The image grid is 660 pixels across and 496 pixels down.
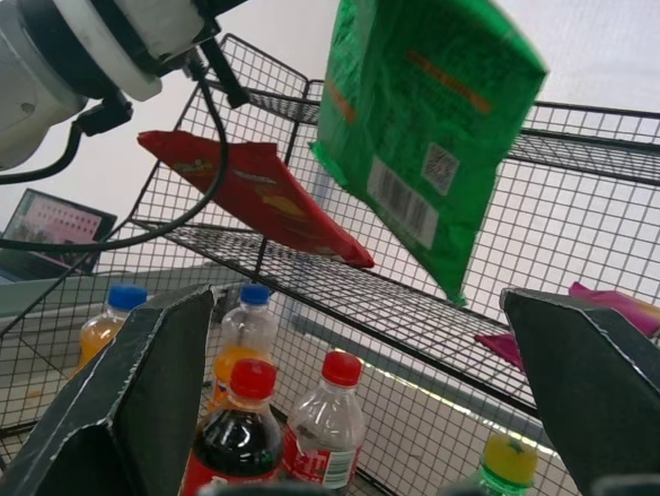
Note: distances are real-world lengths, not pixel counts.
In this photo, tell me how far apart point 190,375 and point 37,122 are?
0.528ft

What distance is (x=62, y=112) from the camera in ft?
0.607

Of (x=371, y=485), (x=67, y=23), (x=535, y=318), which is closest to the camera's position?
(x=535, y=318)

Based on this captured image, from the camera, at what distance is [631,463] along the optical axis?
0.213ft

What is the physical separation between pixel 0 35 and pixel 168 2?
64 mm

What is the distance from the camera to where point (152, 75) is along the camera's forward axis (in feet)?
0.599

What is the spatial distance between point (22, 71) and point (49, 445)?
170mm

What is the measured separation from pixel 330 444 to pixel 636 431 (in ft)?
0.966

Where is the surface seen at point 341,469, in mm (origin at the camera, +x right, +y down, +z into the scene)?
(9, 169, 337)

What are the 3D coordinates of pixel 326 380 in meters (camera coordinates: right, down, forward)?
(-0.003, 0.100, 0.337)

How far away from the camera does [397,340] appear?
262 millimetres

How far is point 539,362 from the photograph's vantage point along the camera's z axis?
0.089 metres

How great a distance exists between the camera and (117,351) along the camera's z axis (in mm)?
67

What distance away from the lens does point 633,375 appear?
2.57 inches

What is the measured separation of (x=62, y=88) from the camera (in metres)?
0.178

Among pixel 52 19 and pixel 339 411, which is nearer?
pixel 52 19

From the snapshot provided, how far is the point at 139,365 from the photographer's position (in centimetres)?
6.5

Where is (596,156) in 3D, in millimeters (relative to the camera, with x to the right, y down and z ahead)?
(162, -55, 270)

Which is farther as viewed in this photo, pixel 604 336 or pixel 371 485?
pixel 371 485

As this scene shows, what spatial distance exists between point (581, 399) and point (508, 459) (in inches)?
8.97

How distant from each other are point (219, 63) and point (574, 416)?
19.4 cm

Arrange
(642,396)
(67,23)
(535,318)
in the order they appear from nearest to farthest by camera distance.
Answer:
1. (642,396)
2. (535,318)
3. (67,23)

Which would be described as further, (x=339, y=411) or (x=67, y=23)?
(x=339, y=411)
